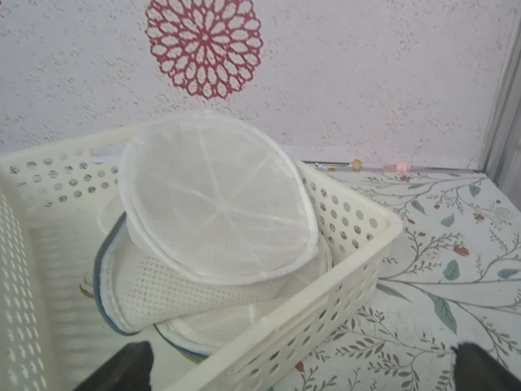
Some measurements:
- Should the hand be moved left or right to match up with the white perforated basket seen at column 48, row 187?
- Left
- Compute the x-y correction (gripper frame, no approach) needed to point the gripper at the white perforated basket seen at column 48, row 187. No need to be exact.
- 0.29 meters to the left, 0.08 meters down
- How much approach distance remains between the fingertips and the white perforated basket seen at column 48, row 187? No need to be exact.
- 0.26 meters
